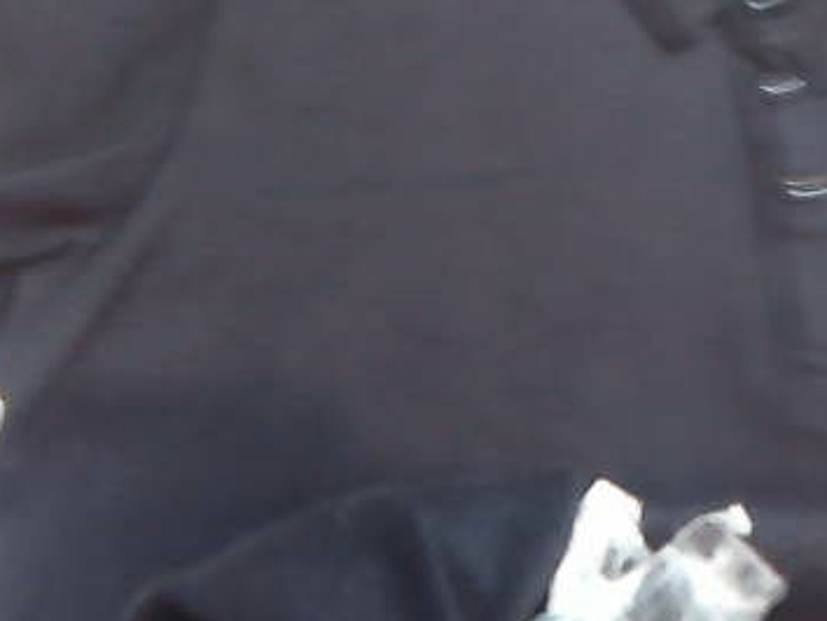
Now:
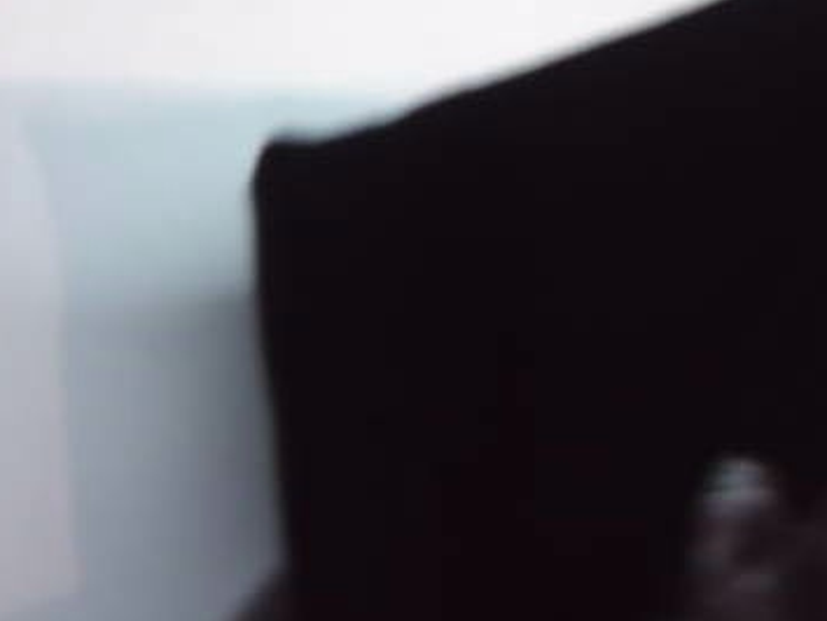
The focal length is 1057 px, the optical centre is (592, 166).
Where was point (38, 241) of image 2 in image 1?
out of view
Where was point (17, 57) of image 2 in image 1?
out of view
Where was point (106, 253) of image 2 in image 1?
out of view
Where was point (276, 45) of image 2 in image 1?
out of view
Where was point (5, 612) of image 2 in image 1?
out of view
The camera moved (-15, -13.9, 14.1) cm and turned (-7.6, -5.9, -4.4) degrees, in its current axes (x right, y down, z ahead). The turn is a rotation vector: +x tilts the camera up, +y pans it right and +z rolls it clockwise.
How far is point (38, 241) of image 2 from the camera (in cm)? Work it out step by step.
Same point in image 1: out of view, so can't triangulate
Estimated depth ≈ 10.0 cm
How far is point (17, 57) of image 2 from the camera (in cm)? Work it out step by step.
Same point in image 1: out of view, so can't triangulate
Estimated depth ≈ 10.4 cm
